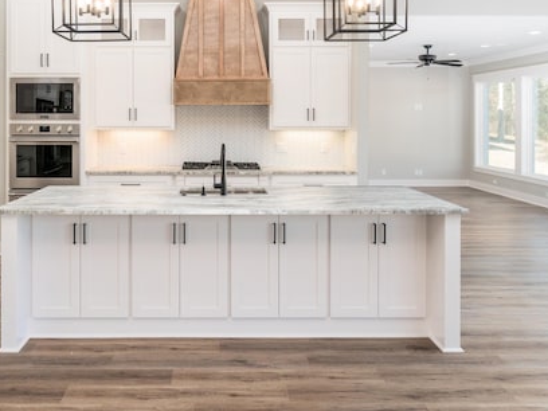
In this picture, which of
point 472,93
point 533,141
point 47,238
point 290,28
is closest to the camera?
point 47,238

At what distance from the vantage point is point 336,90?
7.01 m

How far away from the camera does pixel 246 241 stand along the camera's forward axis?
4093 millimetres

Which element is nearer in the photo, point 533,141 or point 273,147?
point 273,147

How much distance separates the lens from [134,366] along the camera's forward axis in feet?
11.8

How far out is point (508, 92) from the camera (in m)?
13.3

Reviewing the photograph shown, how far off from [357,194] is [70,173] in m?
3.47

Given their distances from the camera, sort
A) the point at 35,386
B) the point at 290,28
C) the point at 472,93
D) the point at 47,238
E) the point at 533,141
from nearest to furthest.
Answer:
the point at 35,386 → the point at 47,238 → the point at 290,28 → the point at 533,141 → the point at 472,93

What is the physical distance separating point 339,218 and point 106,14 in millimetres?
1837

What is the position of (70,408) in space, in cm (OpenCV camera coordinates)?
(-94, 94, 298)

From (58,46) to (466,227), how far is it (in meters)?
5.66

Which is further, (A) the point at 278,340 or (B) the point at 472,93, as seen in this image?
(B) the point at 472,93

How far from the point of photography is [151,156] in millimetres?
7355

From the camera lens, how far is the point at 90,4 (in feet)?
11.8

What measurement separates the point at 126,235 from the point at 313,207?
45.6 inches

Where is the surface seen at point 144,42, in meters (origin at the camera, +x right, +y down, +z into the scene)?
(-1.36, -1.71, 6.85)

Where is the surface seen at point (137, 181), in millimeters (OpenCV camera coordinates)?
(-1410, -243, 6746)

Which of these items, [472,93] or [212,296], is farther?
[472,93]

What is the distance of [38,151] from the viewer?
6.66 metres

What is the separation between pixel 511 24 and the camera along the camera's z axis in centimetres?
882

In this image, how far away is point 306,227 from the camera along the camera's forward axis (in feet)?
13.6

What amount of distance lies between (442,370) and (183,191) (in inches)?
80.0

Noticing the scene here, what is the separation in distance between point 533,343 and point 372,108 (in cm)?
1081
